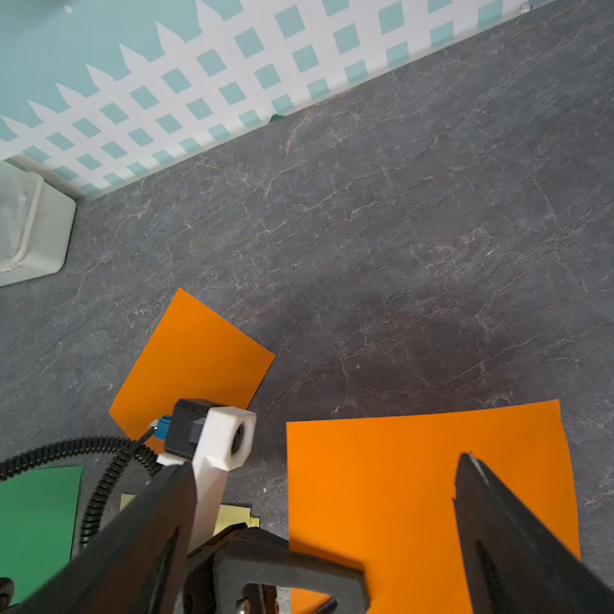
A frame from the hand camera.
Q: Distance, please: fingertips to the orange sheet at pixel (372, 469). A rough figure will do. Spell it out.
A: five inches
